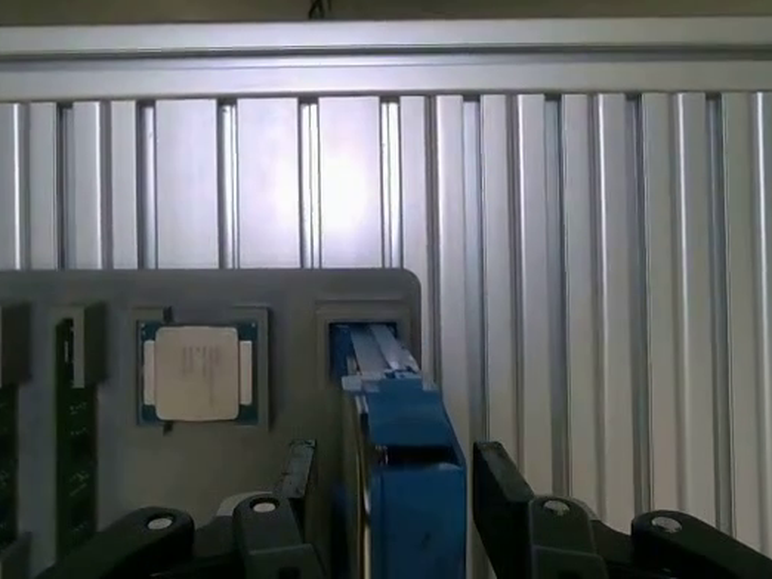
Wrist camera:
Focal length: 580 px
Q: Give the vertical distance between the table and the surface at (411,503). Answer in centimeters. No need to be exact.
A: 16 cm
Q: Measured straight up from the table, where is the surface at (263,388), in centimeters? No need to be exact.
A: 2 cm
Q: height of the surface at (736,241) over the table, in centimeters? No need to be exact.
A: 0 cm
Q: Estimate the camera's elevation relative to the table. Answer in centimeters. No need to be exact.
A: 28 cm
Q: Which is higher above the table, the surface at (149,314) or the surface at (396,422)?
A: the surface at (396,422)
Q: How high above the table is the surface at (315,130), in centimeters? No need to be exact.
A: 0 cm
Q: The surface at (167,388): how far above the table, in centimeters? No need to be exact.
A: 2 cm
